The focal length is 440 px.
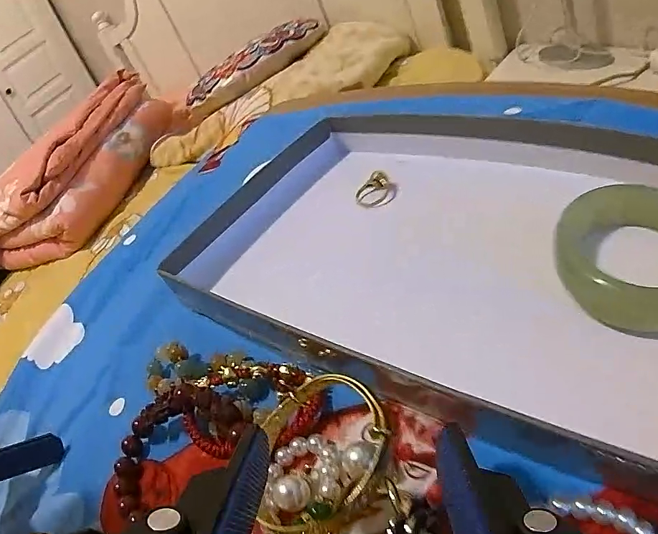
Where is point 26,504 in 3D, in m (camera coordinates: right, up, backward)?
(-0.187, -0.134, -0.193)

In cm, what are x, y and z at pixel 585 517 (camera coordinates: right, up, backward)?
(7.7, -7.3, -10.1)

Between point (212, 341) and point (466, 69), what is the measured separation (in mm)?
810

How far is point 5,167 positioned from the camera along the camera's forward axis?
1.674 m

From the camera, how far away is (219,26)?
4.111 feet

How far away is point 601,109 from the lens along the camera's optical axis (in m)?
0.251

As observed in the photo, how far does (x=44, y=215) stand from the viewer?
0.911 m

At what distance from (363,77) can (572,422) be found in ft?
2.806

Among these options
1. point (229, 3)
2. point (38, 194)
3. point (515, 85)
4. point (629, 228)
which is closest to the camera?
point (629, 228)

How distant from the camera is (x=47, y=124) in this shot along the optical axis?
5.903 ft

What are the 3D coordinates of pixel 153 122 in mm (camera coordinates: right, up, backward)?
(-485, 411, -1120)

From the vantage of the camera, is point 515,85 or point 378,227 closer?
point 378,227

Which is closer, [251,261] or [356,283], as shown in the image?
[356,283]

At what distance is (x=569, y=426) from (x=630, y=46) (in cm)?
95.7

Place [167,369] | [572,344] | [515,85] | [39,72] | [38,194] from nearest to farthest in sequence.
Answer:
[572,344], [167,369], [515,85], [38,194], [39,72]

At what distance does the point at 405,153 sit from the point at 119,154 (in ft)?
3.175

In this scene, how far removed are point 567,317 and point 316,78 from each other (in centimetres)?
79.8

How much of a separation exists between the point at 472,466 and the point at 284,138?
1.175 ft

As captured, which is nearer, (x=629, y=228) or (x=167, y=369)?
(x=629, y=228)

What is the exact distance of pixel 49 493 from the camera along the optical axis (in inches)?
7.64

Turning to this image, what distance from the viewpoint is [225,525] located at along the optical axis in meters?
0.074

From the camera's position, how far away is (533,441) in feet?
0.369

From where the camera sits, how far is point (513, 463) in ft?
0.415
